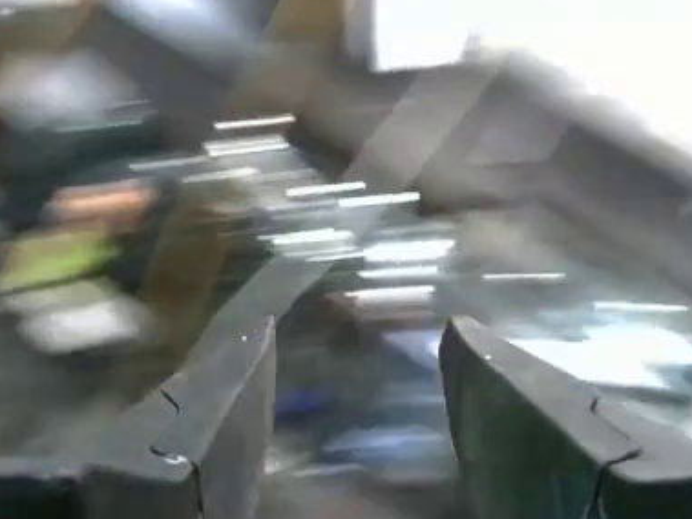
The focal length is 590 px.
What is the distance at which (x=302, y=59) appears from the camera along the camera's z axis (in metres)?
3.484

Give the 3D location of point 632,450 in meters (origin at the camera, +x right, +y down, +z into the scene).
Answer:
(0.029, 0.019, 0.062)

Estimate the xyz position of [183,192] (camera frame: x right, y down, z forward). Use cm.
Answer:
(-92.6, -38.0, 330.2)

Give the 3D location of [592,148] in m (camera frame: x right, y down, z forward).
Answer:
(1.367, -0.618, 3.353)

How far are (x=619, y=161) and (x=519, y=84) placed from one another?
0.703 m

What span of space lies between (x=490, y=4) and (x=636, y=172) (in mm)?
1228

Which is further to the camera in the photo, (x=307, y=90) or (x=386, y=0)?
(x=307, y=90)

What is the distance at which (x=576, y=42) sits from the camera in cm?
293.3

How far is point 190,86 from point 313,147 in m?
0.844

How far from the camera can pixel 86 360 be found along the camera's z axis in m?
2.481

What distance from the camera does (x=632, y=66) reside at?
9.508 feet

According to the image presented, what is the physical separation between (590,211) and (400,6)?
149.6 centimetres

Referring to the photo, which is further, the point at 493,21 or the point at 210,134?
the point at 210,134

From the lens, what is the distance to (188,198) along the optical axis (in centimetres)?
329.0

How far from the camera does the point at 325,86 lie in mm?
3479

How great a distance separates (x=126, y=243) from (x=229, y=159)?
0.749 metres

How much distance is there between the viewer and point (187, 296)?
10.246ft

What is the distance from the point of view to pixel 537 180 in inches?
130.67

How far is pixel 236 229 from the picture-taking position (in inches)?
127.45
